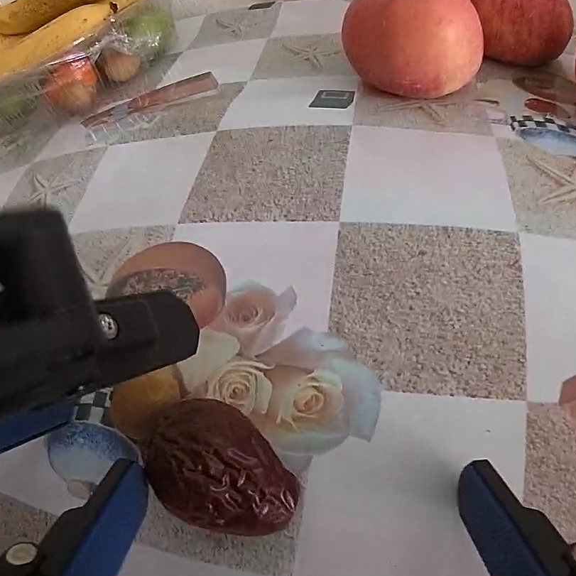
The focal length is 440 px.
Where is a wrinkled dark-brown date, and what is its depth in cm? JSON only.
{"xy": [216, 472], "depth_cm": 10.4}
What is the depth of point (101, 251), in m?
0.171
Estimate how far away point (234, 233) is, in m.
0.161
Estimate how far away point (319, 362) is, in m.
0.136
